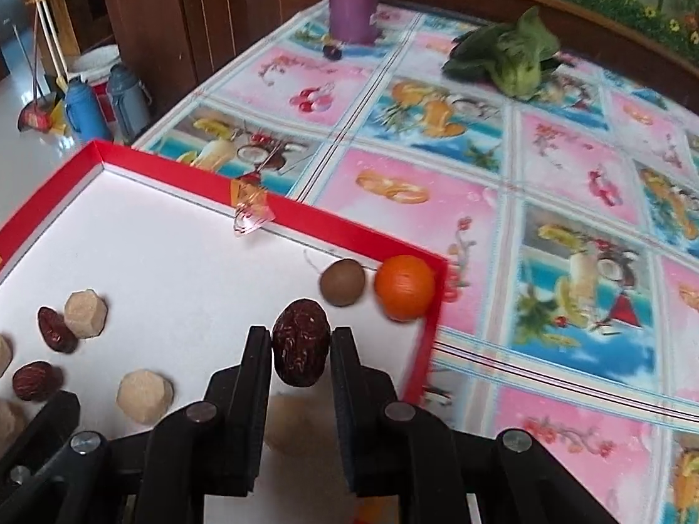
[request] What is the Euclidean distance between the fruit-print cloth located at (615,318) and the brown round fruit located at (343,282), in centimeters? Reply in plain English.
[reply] Measured in 3D, the distance from the fruit-print cloth located at (615,318) to the brown round fruit located at (343,282) is 19.3 centimeters.
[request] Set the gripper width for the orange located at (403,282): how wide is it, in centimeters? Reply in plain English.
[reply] The breadth of the orange located at (403,282) is about 3.1 centimeters.
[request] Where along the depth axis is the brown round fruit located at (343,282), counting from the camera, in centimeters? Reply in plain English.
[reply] Seen from the camera, the brown round fruit located at (343,282) lies at a depth of 19.6 centimeters.
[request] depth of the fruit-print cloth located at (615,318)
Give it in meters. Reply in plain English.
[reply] The fruit-print cloth located at (615,318) has a depth from the camera of 0.191 meters.
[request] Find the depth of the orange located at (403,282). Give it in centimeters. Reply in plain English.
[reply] The range from the camera to the orange located at (403,282) is 18.5 centimeters.
